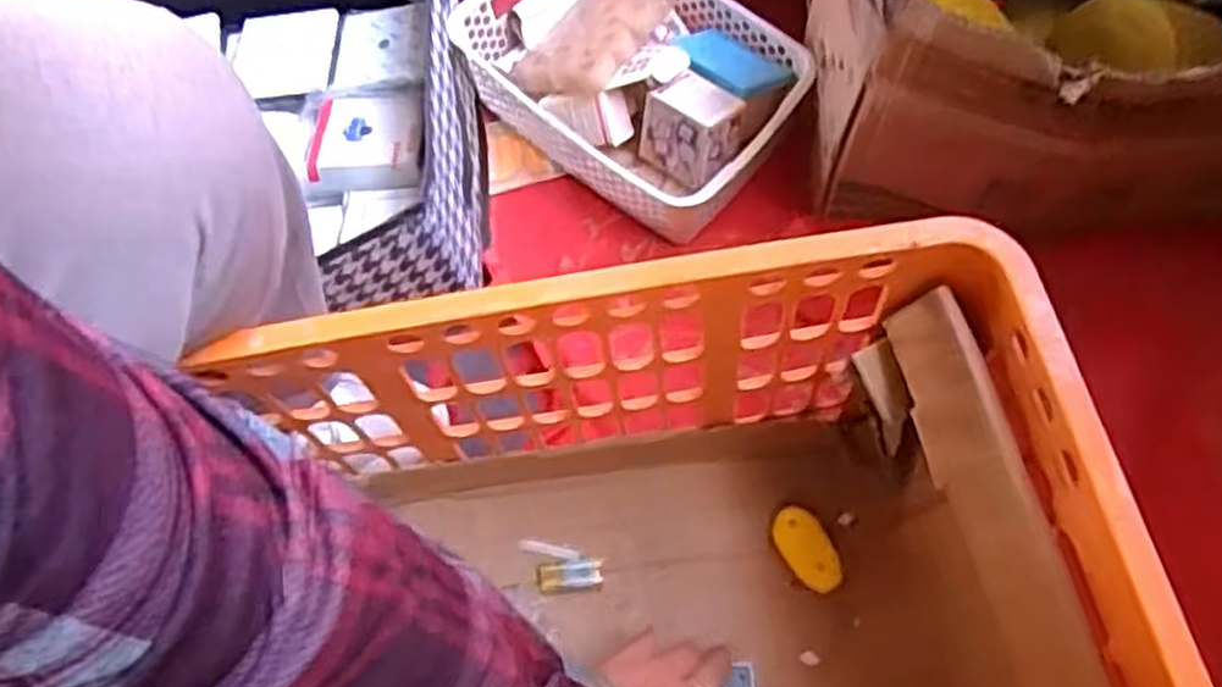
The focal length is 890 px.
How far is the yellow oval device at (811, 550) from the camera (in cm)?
61.2
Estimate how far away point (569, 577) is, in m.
0.626
